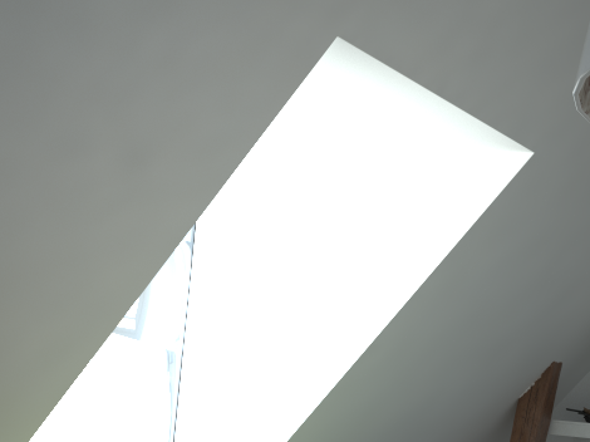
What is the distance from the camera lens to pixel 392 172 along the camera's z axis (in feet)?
15.6

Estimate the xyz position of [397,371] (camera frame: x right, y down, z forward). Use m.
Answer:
(0.46, 0.68, 4.99)

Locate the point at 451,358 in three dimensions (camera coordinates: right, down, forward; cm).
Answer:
(75, 66, 526)

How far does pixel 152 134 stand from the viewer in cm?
307

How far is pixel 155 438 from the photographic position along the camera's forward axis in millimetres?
26686

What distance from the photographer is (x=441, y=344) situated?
5084mm

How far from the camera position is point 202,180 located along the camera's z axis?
10.9 ft

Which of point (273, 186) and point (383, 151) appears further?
point (273, 186)

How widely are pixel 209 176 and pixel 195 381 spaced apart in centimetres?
204

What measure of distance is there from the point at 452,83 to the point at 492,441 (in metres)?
3.28

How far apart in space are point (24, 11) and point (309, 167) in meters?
2.54

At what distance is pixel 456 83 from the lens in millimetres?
3748

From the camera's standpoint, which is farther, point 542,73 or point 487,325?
point 487,325

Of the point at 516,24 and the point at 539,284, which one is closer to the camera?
the point at 516,24

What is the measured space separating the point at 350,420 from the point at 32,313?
2159mm

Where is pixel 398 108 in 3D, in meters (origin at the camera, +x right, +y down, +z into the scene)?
(0.37, -0.39, 3.94)

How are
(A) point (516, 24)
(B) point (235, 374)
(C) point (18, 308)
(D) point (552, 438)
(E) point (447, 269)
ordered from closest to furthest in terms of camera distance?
1. (C) point (18, 308)
2. (A) point (516, 24)
3. (E) point (447, 269)
4. (B) point (235, 374)
5. (D) point (552, 438)

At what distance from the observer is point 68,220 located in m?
3.09

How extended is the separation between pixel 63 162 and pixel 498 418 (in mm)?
3943

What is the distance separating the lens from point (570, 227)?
506 centimetres

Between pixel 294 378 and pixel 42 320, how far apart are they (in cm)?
175

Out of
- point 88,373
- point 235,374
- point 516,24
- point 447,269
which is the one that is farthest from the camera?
point 88,373

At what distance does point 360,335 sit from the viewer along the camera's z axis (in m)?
4.69
